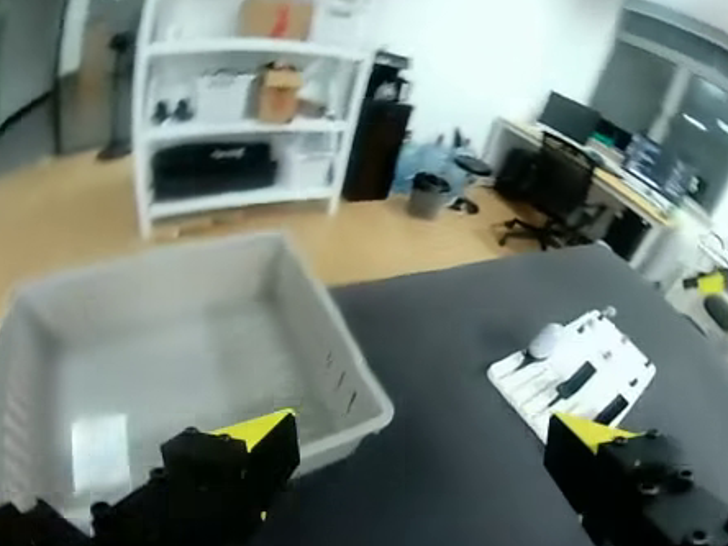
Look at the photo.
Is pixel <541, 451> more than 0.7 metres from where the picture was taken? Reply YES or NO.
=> NO
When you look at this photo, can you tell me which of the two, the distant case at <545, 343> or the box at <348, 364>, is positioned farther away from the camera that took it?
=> the distant case
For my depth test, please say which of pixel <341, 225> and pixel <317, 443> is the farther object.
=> pixel <341, 225>
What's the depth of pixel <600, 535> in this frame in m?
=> 0.051 metres
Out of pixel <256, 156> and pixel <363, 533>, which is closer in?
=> pixel <363, 533>
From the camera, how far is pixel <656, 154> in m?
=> 1.745 metres
